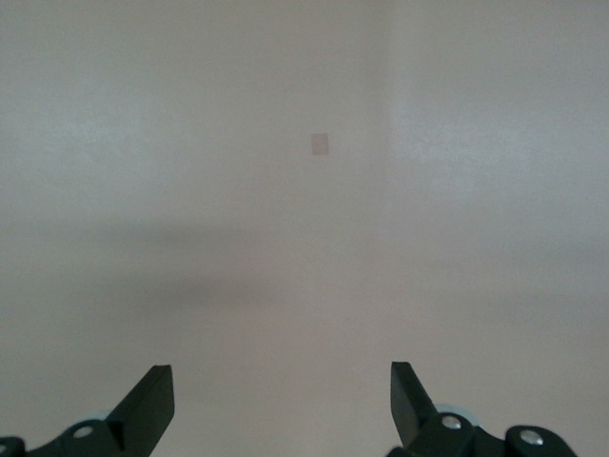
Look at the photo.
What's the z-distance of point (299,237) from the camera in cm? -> Approx. 54.7 centimetres.
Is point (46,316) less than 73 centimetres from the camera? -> Yes.
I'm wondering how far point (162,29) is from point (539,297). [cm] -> Approx. 67.4 centimetres.
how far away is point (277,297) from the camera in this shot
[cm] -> Approx. 56.0 centimetres.
